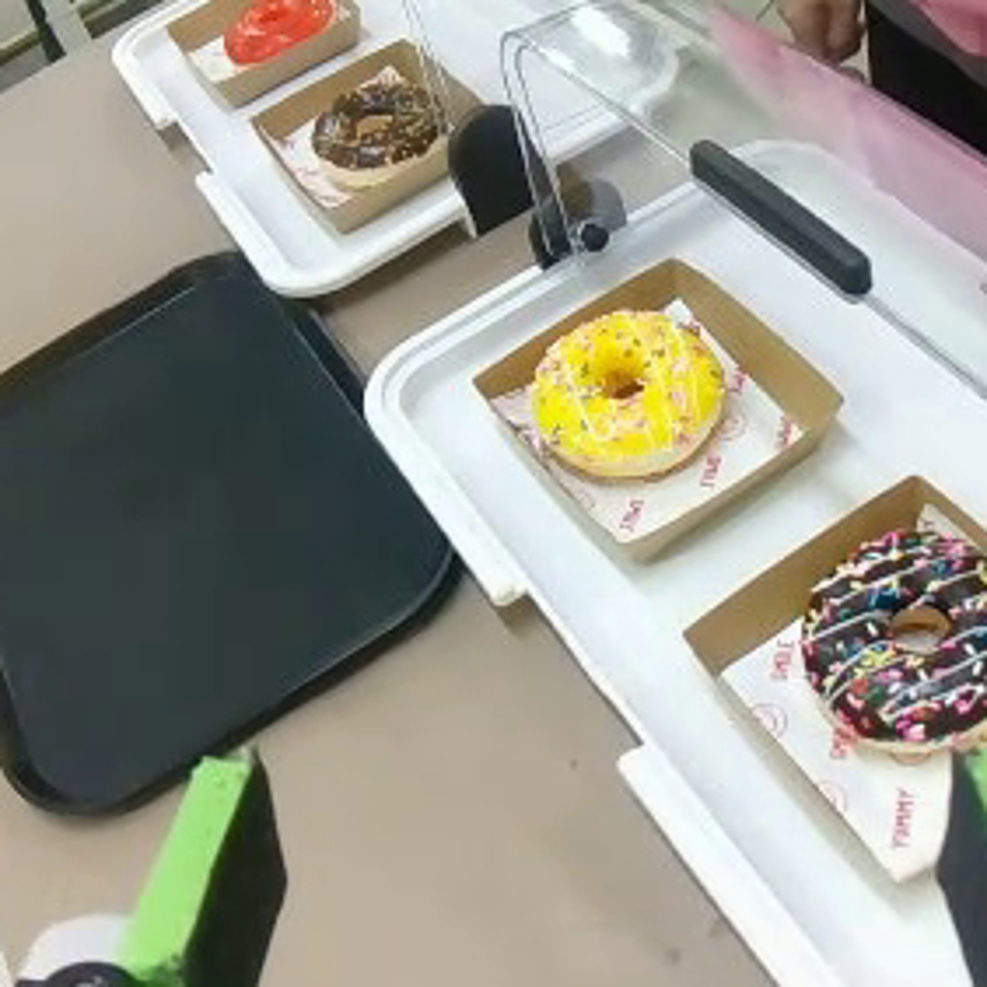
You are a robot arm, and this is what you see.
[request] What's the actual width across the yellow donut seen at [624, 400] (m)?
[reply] 0.092 m
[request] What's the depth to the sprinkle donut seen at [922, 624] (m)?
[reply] 0.477 m
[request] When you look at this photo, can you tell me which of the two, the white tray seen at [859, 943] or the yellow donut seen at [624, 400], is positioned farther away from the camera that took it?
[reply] the yellow donut
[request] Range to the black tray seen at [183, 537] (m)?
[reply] 0.658 m
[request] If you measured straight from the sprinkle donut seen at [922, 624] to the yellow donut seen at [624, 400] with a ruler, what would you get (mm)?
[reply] 198 mm
